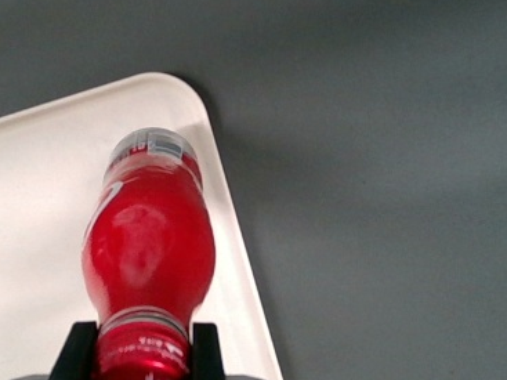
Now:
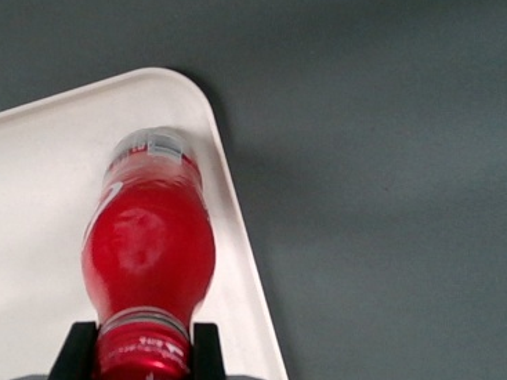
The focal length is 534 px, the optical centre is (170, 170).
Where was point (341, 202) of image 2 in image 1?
[329, 198]
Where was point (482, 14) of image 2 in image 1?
[457, 23]
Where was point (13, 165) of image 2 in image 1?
[24, 163]
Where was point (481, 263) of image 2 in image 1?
[462, 256]
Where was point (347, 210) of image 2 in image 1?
[334, 206]
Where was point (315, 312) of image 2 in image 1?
[305, 303]
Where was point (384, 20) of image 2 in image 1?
[366, 29]
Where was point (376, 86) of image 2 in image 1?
[359, 90]
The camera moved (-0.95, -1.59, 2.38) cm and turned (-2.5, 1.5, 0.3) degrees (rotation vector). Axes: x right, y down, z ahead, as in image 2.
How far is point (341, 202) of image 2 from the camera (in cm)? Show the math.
Same point in image 1: (329, 198)
Lens distortion: small
With the camera's turn undone = (329, 198) rotated by (2.5, -1.5, -0.3) degrees = (314, 174)
Shift in y = 174 − 202 = -28 px
Pixels from centre = 174 − 170 = 4 px
Depth = (focal length × move down − pixels from centre × move ahead) ÷ shift = (534 × (-1.59) − 4 × 2.38) ÷ (-28) = (-849.06 − 9.52) ÷ (-28) = -858.58 ÷ (-28) = 30.7 cm
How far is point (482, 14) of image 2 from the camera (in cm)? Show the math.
Same point in image 1: (457, 23)
Lens distortion: small
With the camera's turn undone = (457, 23) rotated by (2.5, -1.5, -0.3) degrees = (442, -2)
Shift in x = 442 − 482 = -40 px
Pixels from centre = 442 − 170 = 272 px
Depth = (focal length × move right − pixels from centre × move ahead) ÷ shift = (534 × (-0.95) − 272 × 2.38) ÷ (-40) = (-507.3 − 647.36) ÷ (-40) = -1154.66 ÷ (-40) = 28.9 cm
